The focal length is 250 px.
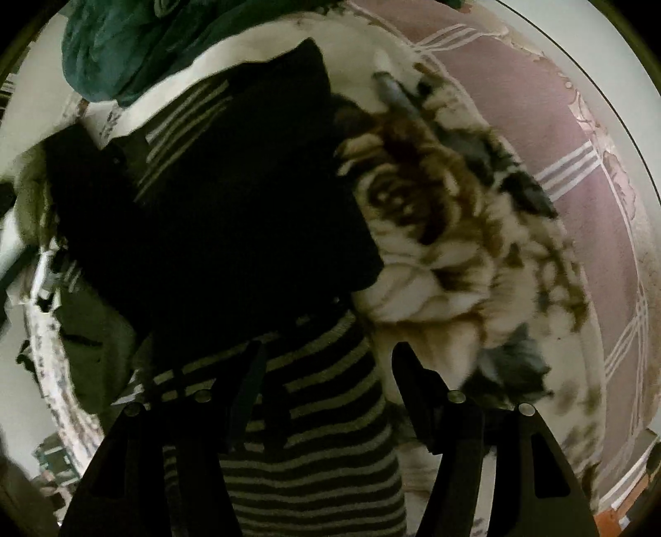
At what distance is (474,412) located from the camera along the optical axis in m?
0.065

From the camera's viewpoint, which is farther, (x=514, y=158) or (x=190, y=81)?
(x=190, y=81)

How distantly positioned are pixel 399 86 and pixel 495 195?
123 mm

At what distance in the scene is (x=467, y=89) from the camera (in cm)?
15.6

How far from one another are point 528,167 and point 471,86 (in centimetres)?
9.1

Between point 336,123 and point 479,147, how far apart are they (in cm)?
11.6

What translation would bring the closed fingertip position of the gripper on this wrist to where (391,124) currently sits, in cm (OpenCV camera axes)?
(4.8, -15.8, 4.1)

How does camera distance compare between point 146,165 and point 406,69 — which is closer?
point 406,69

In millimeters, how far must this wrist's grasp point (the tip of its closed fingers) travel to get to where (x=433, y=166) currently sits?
142

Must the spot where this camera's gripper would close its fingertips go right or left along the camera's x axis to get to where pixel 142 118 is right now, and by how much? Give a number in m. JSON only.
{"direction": "left", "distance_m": 0.284}

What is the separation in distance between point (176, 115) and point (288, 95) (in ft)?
0.526

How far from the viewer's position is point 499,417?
0.210 feet

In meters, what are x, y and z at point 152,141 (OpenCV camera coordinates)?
(-0.223, -0.174, 0.231)

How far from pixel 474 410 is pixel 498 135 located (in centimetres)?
20.4

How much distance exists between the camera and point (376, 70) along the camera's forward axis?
0.171 metres

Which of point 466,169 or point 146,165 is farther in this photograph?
point 146,165

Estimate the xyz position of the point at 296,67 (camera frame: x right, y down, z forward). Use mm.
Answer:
(-31, -201, 179)

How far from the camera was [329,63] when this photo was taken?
180 millimetres

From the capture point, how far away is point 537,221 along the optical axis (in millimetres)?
143

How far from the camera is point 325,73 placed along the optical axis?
18.4 centimetres

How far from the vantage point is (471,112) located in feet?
0.508

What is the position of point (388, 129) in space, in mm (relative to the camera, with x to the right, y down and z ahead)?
(47, -116, 171)

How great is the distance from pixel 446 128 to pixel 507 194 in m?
0.070

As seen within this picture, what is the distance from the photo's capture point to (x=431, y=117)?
163 millimetres
